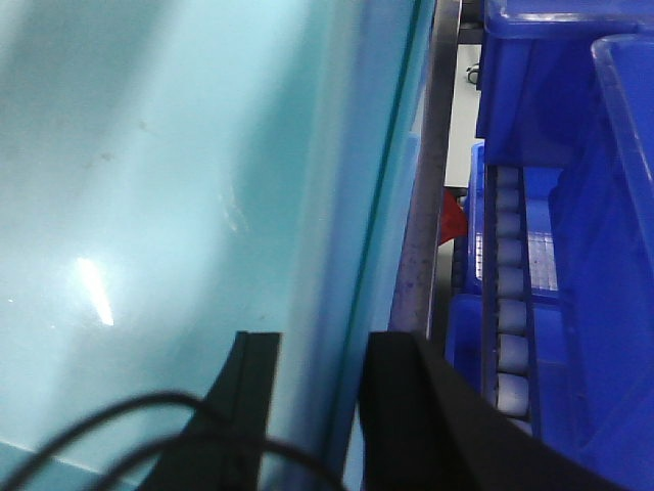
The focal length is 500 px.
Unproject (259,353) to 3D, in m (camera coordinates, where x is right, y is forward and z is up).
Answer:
(-0.013, 0.098, -0.024)

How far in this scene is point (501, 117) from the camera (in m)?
0.521

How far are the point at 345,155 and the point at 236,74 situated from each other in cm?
17.8

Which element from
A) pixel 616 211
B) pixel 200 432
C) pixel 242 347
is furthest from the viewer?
pixel 616 211

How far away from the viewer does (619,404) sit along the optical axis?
11.87 inches

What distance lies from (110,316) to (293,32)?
0.164 m

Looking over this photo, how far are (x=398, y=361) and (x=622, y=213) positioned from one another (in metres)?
0.266

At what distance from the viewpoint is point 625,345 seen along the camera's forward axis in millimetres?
304

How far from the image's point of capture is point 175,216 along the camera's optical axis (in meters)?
0.237

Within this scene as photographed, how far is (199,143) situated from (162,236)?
0.160 feet

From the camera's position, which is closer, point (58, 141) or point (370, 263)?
point (370, 263)

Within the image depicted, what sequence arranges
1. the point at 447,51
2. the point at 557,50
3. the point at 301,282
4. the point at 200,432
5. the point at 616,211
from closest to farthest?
1. the point at 200,432
2. the point at 301,282
3. the point at 616,211
4. the point at 557,50
5. the point at 447,51

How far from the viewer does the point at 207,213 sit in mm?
239

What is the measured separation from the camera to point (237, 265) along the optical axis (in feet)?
0.769

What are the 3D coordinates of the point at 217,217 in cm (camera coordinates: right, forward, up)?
(-5.2, 24.0, 0.6)

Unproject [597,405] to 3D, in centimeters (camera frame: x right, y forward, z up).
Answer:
(18.1, 34.4, -11.8)

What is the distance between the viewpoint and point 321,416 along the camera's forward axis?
0.316 ft

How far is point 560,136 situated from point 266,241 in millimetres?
391

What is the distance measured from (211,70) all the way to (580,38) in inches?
13.26

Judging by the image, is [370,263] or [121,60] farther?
[121,60]

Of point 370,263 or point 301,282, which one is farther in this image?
point 301,282

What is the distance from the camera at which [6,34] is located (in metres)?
0.241

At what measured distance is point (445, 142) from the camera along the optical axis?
1.508 feet
